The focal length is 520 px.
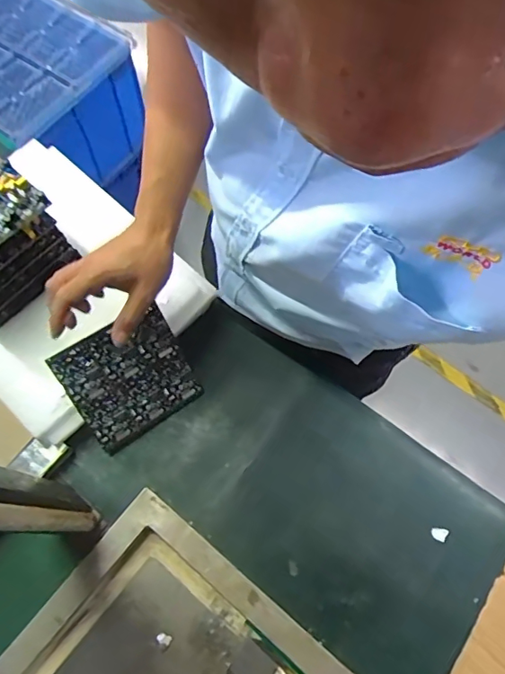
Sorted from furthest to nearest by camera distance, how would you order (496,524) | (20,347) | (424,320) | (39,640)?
(20,347) > (496,524) > (39,640) > (424,320)

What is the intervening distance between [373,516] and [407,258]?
1.316ft

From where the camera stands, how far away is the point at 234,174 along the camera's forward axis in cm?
44.3

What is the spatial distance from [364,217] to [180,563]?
17.38 inches

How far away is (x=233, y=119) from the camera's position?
0.34 meters

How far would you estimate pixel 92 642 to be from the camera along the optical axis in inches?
21.70

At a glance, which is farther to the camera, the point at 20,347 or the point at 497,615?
the point at 20,347

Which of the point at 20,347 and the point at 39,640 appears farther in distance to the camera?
the point at 20,347

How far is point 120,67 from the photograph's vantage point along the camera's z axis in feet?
4.04

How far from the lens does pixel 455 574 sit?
1.904 ft

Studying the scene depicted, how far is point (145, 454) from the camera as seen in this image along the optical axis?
622 mm

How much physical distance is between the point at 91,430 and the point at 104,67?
950 mm

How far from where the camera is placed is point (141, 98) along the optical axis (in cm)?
132.5

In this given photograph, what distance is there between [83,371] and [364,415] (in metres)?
0.35

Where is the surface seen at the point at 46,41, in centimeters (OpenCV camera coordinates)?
(-50.7, -72.6, 126.8)

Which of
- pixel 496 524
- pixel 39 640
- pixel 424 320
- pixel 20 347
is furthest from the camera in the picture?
pixel 20 347

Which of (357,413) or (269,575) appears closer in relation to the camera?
(269,575)

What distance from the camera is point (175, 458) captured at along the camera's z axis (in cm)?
62.4

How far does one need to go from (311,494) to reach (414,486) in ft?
0.41

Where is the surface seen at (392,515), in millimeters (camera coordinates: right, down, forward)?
(166, 212, 612)

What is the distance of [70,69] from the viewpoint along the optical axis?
1.18 meters

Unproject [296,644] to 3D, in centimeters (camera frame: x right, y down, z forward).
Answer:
(4.6, 32.1, 53.9)

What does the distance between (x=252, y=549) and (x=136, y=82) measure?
1.16 meters
